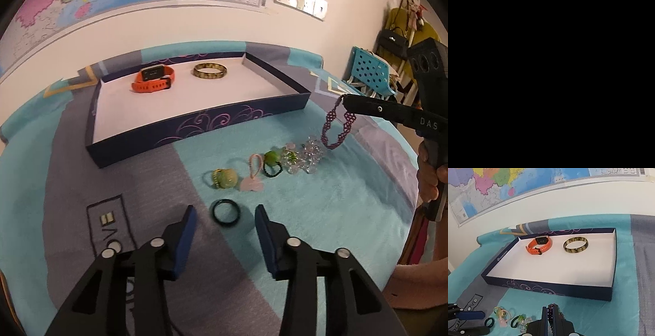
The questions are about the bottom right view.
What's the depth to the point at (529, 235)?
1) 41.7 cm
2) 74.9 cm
1

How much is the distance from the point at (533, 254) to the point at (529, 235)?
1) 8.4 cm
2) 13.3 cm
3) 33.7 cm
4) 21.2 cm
1

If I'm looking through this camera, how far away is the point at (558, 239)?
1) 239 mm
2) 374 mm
2

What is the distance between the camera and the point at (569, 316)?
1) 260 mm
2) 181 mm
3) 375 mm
2

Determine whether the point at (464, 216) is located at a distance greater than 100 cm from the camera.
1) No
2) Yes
1

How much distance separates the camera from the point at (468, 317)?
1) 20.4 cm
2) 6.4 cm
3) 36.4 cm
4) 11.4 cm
1

